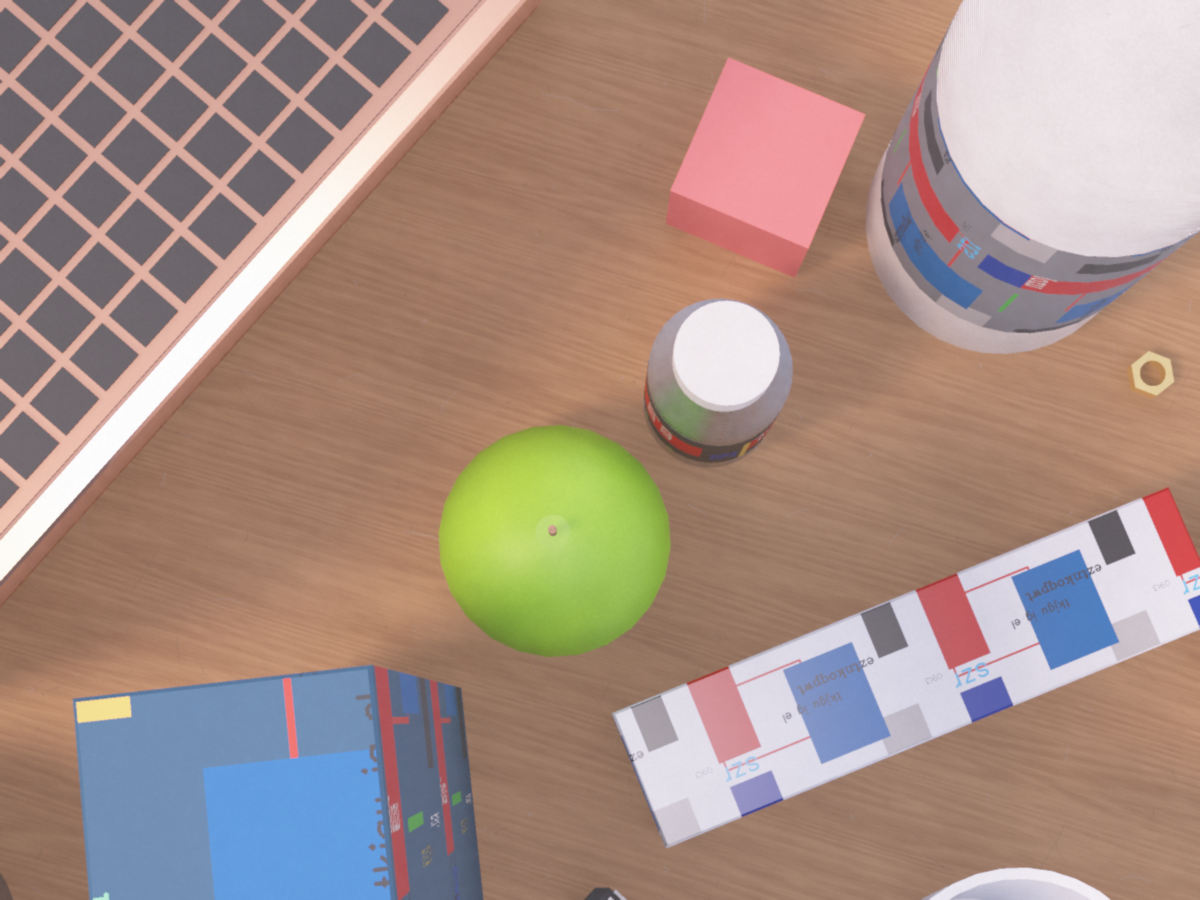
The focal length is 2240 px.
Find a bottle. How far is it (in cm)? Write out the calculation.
Pixel: (716, 382)
Edge pixels: (651, 351), (778, 414)
Size in pixels = √((778 − 651)² + (414 − 351)²) = 142 px
Physical size ≈ 4.2 cm
Depth = focal length × physical size ÷ size in pixels = 2240 × 4.2 ÷ 142 = 66.3 cm
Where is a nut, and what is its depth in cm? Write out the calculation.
Pixel: (1162, 368)
Edge pixels: (1131, 390), (1169, 359)
Size in pixels = √((1169 − 1131)² + (390 − 359)²) = 49 px
Physical size ≈ 1.6 cm
Depth = focal length × physical size ÷ size in pixels = 2240 × 1.6 ÷ 49 = 73.1 cm
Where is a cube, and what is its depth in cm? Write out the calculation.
Pixel: (762, 167)
Edge pixels: (727, 248), (796, 86)
Size in pixels = √((796 − 727)² + (248 − 86)²) = 176 px
Physical size ≈ 5.9 cm
Depth = focal length × physical size ÷ size in pixels = 2240 × 5.9 ÷ 176 = 75.1 cm
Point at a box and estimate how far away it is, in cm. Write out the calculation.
Pixel: (914, 667)
Edge pixels: (890, 600), (944, 733)
Size in pixels = √((944 − 890)² + (733 − 600)²) = 144 px
Physical size ≈ 4.4 cm
Depth = focal length × physical size ÷ size in pixels = 2240 × 4.4 ÷ 144 = 68.4 cm
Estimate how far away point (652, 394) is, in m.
0.667
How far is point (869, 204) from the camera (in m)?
0.734
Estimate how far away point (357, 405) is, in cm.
73.5
